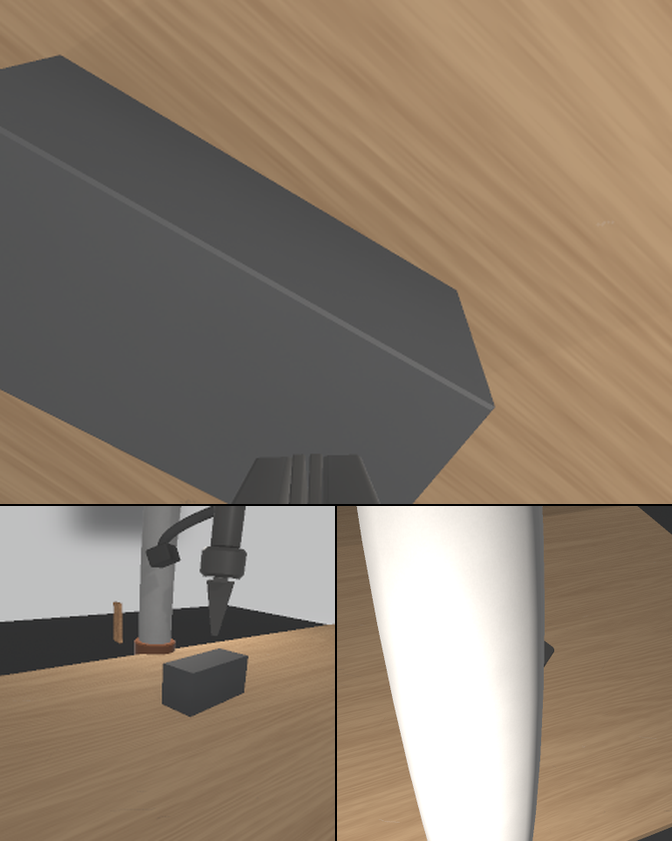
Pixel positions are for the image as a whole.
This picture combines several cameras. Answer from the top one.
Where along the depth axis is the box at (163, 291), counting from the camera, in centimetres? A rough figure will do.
Roughly 13cm.
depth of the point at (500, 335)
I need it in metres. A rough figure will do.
Roughly 0.20m.
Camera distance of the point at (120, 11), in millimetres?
Roughly 173mm.
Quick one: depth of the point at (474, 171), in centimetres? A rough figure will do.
Roughly 19cm.
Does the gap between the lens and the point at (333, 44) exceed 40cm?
No.
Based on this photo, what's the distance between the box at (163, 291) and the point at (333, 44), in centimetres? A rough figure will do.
Roughly 8cm.
